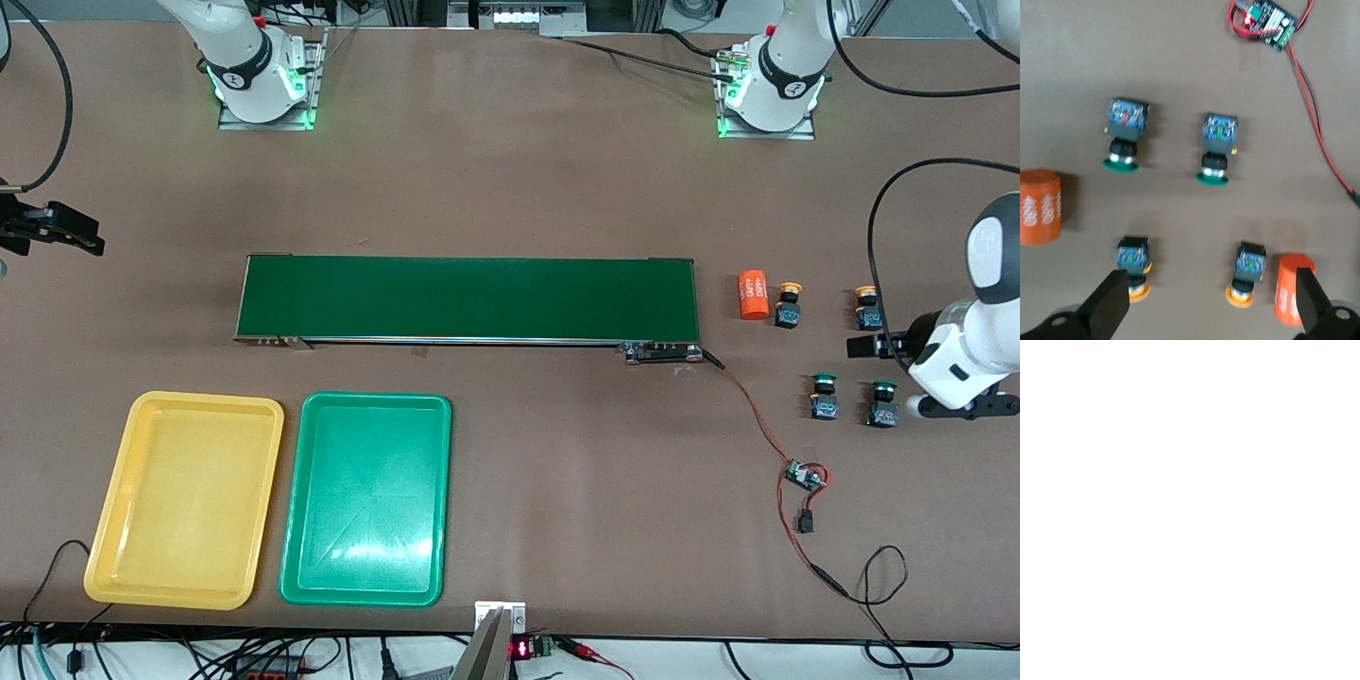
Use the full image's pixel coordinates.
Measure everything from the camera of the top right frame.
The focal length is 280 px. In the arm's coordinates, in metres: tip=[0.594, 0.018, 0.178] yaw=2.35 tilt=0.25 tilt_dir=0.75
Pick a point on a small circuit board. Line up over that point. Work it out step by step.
Small circuit board: pixel (1266, 21)
Going straight down, the gripper lands at: (1223, 174)
Offset right in the image ≈ 0.047 m
Offset up in the image ≈ 0.156 m
Image right, in the arm's axes = (cos(yaw), sin(yaw)) = (cos(2.35), sin(2.35)) = (-0.703, 0.711)
Image up, in the arm's axes = (-sin(yaw), cos(yaw)) = (-0.711, -0.703)
Move = offset right × image right + offset up × image up = 0.047 × (-0.703, 0.711) + 0.156 × (-0.711, -0.703) = (-0.144, -0.076) m
Target = tip + move = (0.594, 0.018) + (-0.144, -0.076) = (0.450, -0.058) m
Distance to move = √((-0.144)² + (-0.076)²) = 0.163 m
Lined up already (within 0.02 m)? 0.163 ≥ 0.02, so no
